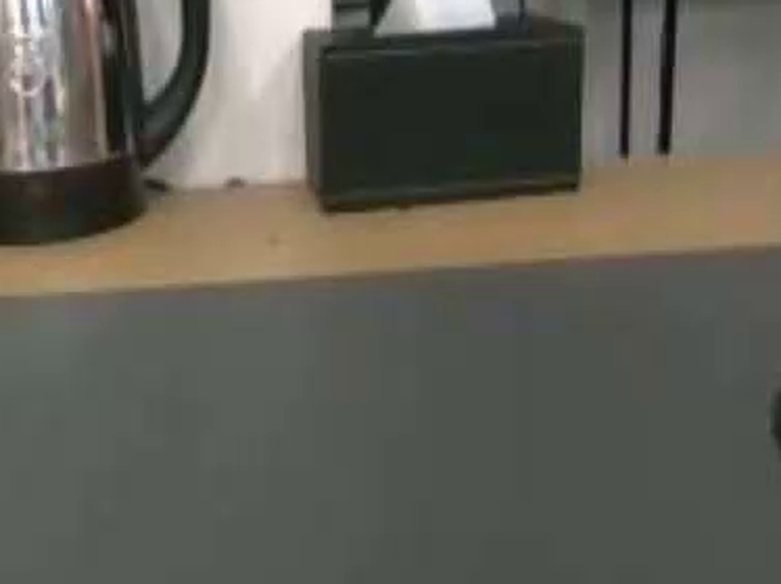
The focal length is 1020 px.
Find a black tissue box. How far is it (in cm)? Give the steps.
Location: (422, 117)
Edge pixels: (306, 122), (581, 104)
Apparent size = sqrt((581 - 306)^2 + (122 - 104)^2) = 276 px
Real size: about 20.1 cm
Depth = focal length * real size / apparent size = 1020 * 20.1 / 276 = 74.3 cm
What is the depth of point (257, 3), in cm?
79.9
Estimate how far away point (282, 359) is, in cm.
48.2
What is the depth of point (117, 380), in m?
0.472
